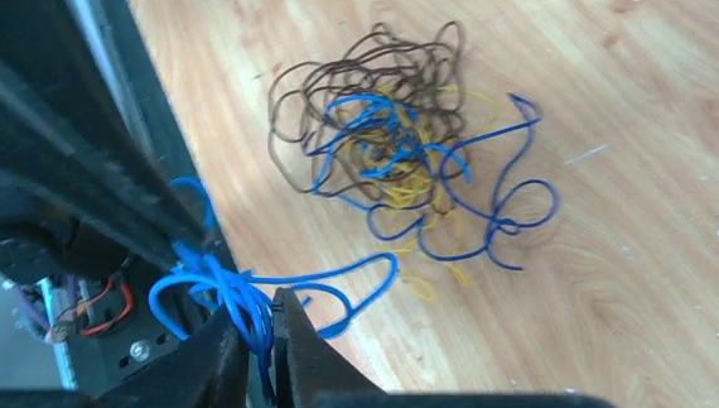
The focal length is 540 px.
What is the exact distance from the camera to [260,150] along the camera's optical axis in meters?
0.377

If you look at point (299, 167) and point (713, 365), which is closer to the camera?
point (713, 365)

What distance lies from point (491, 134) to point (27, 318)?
37.1 centimetres

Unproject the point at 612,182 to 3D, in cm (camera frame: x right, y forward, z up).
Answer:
(13.0, 30.1, 1.1)

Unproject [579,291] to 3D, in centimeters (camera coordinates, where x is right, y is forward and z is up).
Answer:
(11.1, 29.1, -4.5)

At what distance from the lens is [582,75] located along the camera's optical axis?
321 mm

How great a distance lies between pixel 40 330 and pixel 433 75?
34.3 centimetres

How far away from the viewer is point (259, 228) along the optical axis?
36.0 cm

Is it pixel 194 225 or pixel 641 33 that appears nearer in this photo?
pixel 194 225

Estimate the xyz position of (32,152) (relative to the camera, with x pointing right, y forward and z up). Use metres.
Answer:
(-0.057, 0.088, 0.009)

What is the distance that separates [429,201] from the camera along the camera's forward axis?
32.8 centimetres

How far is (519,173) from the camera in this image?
0.317 meters

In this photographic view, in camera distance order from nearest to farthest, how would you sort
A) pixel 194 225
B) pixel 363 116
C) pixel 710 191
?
pixel 194 225, pixel 710 191, pixel 363 116

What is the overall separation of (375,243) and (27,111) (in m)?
0.258

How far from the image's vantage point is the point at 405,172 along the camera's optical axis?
1.101 feet

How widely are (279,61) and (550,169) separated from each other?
199mm

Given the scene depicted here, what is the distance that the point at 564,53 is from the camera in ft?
1.076

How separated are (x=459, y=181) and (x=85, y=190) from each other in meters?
0.254

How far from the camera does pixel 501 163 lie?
32.2 cm

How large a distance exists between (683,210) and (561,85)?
0.091 metres

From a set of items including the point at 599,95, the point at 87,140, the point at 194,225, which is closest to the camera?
the point at 87,140

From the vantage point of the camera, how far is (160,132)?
431mm

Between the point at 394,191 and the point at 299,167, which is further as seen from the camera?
the point at 299,167
